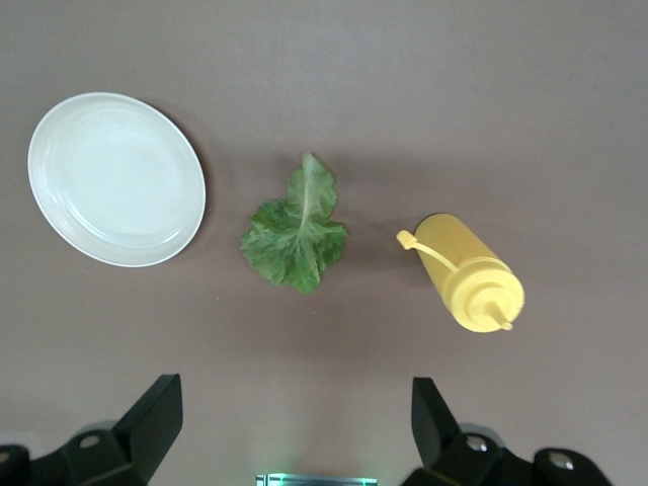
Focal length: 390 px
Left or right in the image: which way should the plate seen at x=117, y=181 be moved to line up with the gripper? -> right
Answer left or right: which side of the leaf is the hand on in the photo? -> right
